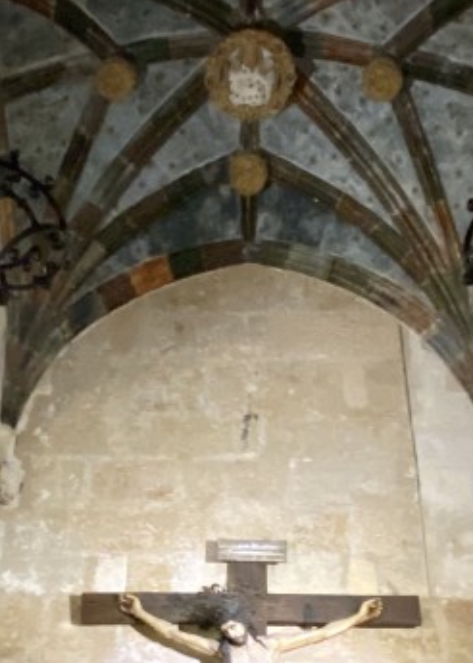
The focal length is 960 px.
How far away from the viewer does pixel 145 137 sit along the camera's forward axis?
8.16 metres

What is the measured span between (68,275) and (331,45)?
275 centimetres

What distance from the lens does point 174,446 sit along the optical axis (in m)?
7.61

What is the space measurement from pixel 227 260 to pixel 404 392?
80.9 inches

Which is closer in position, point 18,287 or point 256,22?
point 18,287

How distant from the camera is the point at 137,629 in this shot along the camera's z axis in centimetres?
645

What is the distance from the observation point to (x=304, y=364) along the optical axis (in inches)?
321

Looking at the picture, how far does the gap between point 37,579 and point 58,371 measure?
1.96 m

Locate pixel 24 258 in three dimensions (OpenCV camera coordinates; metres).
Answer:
(-0.69, -0.23, 3.19)

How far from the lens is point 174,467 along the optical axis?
7474mm

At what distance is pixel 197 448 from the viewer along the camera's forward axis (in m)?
7.59

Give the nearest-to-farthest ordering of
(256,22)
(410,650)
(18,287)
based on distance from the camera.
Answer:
(18,287) → (410,650) → (256,22)

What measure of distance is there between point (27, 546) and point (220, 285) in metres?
2.99

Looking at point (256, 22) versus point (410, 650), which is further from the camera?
point (256, 22)

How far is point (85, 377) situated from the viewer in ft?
26.6

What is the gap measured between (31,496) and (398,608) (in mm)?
2935

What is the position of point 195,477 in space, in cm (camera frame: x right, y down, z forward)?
(-32, 114, 741)

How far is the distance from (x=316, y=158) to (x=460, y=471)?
9.46ft

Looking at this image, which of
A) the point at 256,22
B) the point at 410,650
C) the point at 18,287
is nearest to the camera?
the point at 18,287

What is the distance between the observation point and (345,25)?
7714mm

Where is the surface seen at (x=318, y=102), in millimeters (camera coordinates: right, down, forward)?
(650, -1776, 8090)

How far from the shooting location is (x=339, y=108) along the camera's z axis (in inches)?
319
